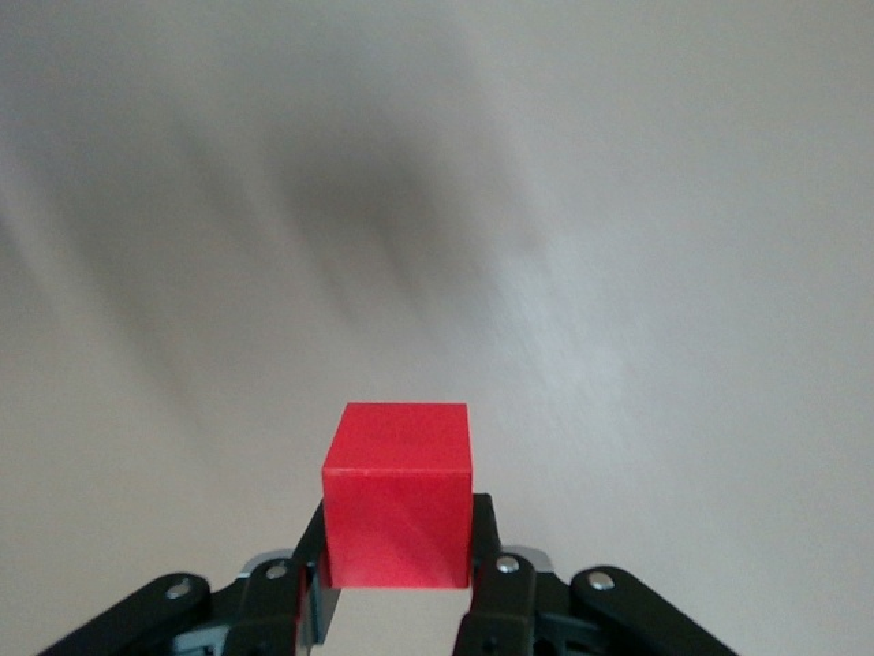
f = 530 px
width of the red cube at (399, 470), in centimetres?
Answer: 3.4 cm
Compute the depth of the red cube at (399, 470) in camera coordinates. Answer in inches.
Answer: 4.7 in
